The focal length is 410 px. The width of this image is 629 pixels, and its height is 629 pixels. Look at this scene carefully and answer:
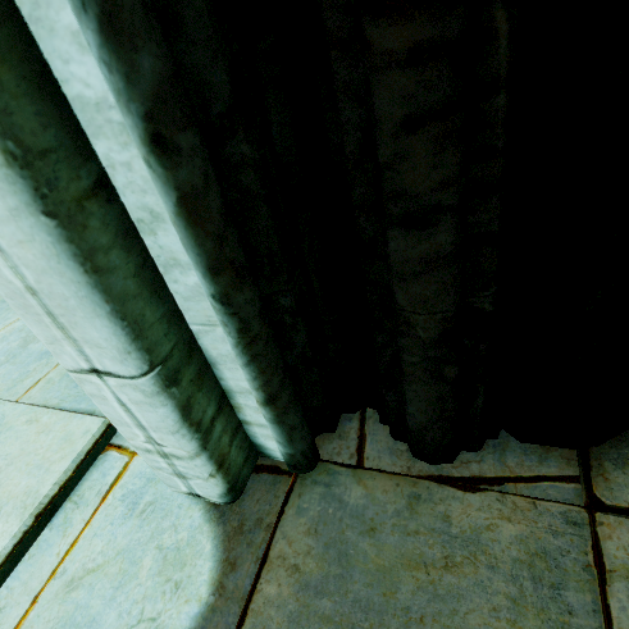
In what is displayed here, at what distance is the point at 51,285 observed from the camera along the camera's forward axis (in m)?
0.76

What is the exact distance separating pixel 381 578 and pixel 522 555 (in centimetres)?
35

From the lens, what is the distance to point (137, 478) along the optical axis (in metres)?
1.41

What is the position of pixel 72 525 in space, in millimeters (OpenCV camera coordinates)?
(-828, 723, 1312)

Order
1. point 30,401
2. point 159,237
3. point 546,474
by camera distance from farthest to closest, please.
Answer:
1. point 30,401
2. point 546,474
3. point 159,237

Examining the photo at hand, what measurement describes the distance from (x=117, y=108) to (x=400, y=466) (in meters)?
1.15

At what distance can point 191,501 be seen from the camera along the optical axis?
130 cm

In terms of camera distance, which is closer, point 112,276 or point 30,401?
point 112,276

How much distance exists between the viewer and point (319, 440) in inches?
54.6

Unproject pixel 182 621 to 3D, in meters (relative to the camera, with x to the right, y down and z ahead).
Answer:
(-0.35, 0.82, 1.02)

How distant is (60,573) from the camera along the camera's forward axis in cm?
119

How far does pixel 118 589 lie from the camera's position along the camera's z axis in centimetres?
112

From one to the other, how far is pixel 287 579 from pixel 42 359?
1862mm

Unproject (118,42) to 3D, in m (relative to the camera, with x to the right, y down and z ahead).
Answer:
(-0.28, -0.38, 0.60)

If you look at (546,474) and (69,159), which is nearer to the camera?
(69,159)

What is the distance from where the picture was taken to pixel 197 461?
111 centimetres

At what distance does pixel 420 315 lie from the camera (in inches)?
35.1

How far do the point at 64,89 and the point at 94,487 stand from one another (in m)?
1.30

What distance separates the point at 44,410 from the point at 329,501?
134 cm

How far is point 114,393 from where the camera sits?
3.23ft

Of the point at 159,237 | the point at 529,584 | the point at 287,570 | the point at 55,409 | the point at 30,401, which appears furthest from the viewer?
the point at 30,401

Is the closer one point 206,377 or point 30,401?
point 206,377

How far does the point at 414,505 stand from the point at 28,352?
2230 millimetres
